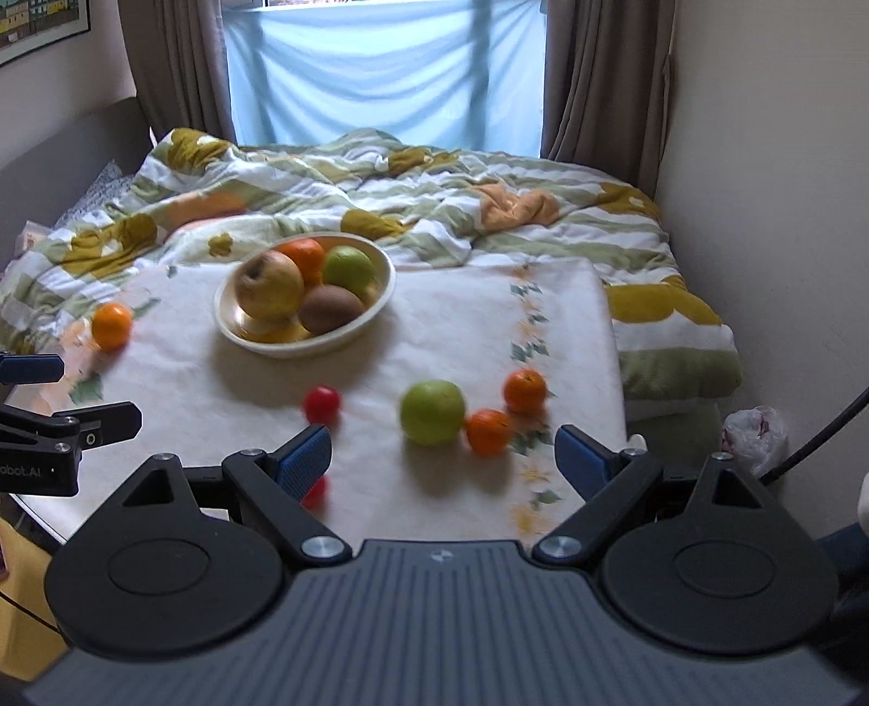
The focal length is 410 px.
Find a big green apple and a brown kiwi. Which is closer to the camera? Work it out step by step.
Big green apple: at (433, 411), depth ≈ 27.4 cm
Brown kiwi: at (331, 308), depth ≈ 35.1 cm
Compare the depths: 27.4 < 35.1
Closer: big green apple
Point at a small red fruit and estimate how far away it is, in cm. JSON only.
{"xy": [321, 405], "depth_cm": 30.0}
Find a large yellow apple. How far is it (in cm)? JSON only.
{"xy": [269, 284], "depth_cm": 35.0}
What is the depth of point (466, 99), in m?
1.346
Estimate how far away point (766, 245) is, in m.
0.610
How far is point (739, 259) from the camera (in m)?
0.716
